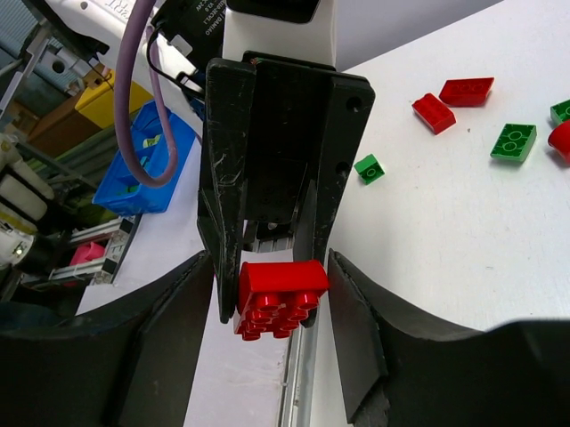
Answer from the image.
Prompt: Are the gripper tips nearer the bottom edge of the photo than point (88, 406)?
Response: No.

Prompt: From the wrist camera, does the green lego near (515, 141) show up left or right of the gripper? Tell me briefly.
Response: Confirmed: right.

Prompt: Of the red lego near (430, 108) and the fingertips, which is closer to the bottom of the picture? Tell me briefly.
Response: The fingertips are nearer the bottom of the picture than the red lego near (430, 108).

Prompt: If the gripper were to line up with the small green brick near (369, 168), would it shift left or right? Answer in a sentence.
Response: That's right.

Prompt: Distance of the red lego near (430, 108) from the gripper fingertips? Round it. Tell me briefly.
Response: Something like 45 cm.

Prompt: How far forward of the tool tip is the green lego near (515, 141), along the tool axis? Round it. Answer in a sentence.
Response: I'd say 24 cm.

